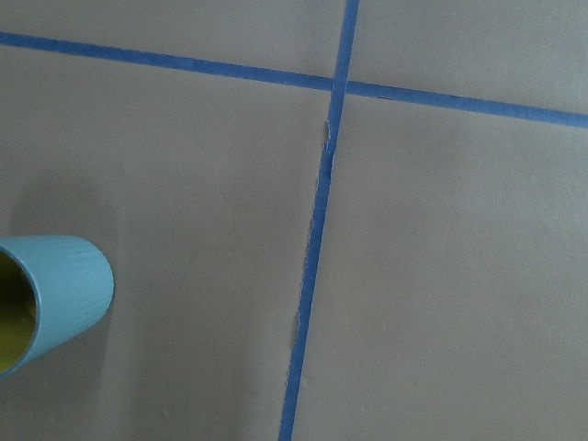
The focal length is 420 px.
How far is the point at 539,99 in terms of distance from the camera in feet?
1.059

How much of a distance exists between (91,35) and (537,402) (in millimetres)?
447

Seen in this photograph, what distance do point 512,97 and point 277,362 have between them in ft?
0.888

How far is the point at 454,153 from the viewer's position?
324 mm

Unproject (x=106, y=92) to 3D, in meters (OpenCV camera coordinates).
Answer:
(-0.147, -0.099, 0.331)

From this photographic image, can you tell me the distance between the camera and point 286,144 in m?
0.327

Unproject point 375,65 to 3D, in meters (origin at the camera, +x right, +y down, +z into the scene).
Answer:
(0.061, -0.118, 0.326)

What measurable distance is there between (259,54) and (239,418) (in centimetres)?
28.2

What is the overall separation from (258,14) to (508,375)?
337mm

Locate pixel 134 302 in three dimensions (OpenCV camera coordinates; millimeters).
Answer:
(-125, 65, 330)

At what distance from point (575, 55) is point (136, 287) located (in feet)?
1.251

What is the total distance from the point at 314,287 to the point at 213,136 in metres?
0.140

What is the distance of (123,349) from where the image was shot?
0.331 m

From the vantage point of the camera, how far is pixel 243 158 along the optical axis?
0.328 m

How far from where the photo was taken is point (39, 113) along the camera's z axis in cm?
33.2

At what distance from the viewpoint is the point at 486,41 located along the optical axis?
32.4cm

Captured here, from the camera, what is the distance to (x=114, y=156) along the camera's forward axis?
33.0 cm

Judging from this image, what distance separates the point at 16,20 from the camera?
1.091 feet
